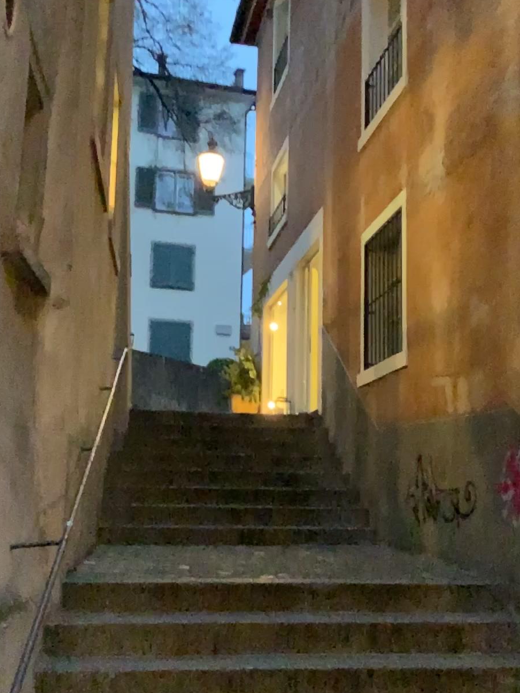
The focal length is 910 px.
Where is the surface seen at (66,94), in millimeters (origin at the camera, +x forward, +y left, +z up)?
(4995, 1049, 1370)

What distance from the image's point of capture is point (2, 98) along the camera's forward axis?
3.85 metres

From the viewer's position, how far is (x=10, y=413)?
412cm

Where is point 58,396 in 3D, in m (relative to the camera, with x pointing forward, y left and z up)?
(4.87, 1.07, -0.26)

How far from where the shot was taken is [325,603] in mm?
4702

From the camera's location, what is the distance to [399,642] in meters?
4.46

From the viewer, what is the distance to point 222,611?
4.54 meters

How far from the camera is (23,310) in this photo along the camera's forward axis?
14.9 feet

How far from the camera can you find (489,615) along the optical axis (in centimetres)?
478

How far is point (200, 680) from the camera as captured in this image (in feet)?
13.3

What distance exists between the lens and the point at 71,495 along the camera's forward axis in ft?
16.4

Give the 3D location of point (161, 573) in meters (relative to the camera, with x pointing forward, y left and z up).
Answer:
(4.81, 0.52, -1.19)
